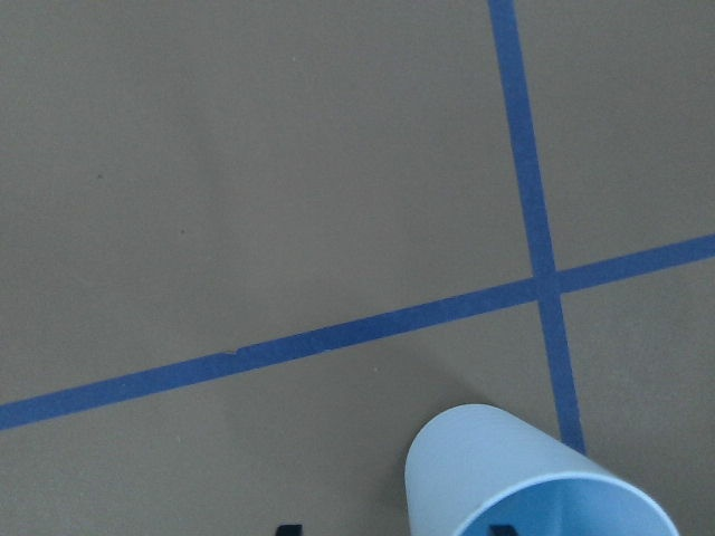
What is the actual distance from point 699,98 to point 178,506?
0.281 metres

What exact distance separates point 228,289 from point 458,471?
0.362ft

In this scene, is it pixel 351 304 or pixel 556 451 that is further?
pixel 351 304

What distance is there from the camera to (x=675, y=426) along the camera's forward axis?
0.238 metres

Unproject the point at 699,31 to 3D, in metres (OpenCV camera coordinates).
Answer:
(0.144, -0.100, 0.216)

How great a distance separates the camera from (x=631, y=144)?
8.63 inches

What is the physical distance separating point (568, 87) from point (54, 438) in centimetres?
25.4

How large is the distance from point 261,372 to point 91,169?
0.340 feet

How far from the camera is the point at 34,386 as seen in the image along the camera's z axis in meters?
0.206

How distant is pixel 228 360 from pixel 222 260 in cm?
4.1

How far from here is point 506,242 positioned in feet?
0.718

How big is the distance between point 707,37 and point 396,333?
0.181 meters

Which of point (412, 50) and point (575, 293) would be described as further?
point (575, 293)

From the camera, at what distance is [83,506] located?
214mm

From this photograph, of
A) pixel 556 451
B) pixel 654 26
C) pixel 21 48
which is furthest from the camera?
pixel 654 26

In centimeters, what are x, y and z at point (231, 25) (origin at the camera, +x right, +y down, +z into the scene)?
(-4.8, -9.3, 19.7)

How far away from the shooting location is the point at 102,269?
0.203 meters

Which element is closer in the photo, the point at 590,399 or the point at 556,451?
the point at 556,451

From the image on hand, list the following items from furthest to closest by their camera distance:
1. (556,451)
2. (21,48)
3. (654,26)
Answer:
(654,26)
(21,48)
(556,451)

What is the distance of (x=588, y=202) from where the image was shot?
220mm

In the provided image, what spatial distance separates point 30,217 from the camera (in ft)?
0.649

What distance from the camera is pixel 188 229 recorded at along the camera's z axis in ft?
0.671

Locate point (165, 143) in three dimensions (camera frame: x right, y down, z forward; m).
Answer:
(-0.074, -0.049, 0.199)
